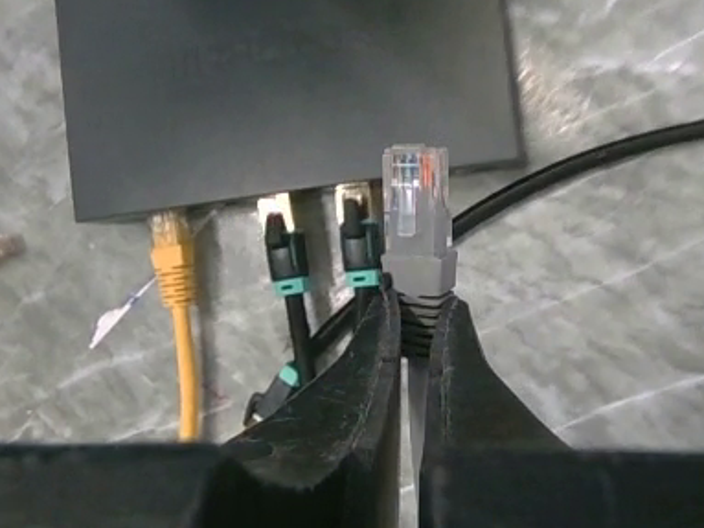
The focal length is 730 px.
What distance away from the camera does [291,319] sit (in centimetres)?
25.5

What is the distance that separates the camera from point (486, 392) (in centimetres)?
9.3

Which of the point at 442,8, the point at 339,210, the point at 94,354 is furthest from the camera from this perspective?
the point at 94,354

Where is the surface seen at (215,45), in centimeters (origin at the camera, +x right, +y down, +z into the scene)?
(-4.6, -7.4, 24.9)

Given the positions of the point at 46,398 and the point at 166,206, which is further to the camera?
the point at 46,398

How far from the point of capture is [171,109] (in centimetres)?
25.5

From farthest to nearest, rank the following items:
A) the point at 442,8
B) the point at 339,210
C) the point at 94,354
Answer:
the point at 94,354 > the point at 339,210 > the point at 442,8

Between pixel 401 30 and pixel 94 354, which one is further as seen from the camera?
pixel 94 354

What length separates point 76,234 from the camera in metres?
0.299

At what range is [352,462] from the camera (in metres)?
0.069

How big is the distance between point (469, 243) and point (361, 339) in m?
0.136

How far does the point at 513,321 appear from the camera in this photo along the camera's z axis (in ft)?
0.804

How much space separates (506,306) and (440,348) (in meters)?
0.140

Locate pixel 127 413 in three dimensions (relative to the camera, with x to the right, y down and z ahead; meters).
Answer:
(-0.085, 0.057, 0.294)

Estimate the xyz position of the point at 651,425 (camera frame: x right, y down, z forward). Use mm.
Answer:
(99, 54, 231)

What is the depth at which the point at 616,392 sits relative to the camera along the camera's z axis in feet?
0.770

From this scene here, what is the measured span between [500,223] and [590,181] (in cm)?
3.4

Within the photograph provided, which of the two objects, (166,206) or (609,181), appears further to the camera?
(166,206)

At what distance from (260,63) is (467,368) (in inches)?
6.71

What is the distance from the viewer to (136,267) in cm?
29.1

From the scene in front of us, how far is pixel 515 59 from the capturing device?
9.50 inches

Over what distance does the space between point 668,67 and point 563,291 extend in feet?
0.271

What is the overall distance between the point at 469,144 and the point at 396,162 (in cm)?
8.6
